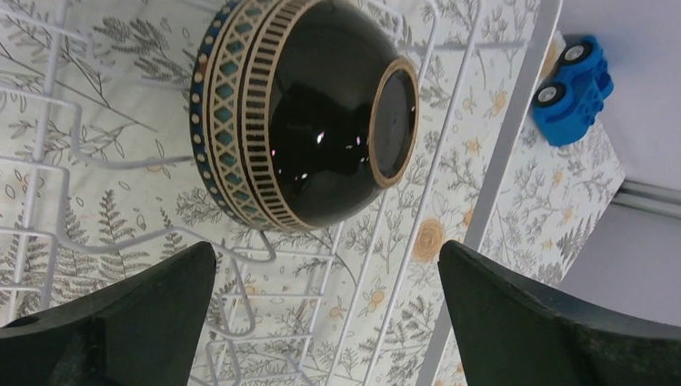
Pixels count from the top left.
Please tell me the depth of the spot at (338,204) as seen from the camera.
Relative to the camera, the spot at (338,204) sits at a depth of 15.8 cm.
So how far away from us is the blue toy car at (575,90) in this picture?
The distance from the camera to the blue toy car at (575,90) is 35.8 cm.
The blue toy car at (575,90) from the spot at (487,198), distance?
Measured point to point, the blue toy car at (575,90) and the spot at (487,198) are 23.1 cm apart.
Tell me by how much the spot at (508,30) is farther from the camera than the spot at (487,198).
Measured from the camera, the spot at (508,30) sits behind the spot at (487,198) by 13.9 cm.
Depth reading at the dark brown patterned bowl at (321,113)?
Along the camera's viewing axis, the dark brown patterned bowl at (321,113) is 13.8 cm out.
How far is the spot at (52,155) from where the picture was taken?
From where the picture was taken, the spot at (52,155) is about 19.1 cm away.
What's the camera's distance to the spot at (545,75)?
The distance between the camera and the spot at (545,75) comes out to 37.5 cm.
Checking: how far is the spot at (390,381) from my camera right now?
As far as I can tell, the spot at (390,381) is 37.0 cm from the camera.
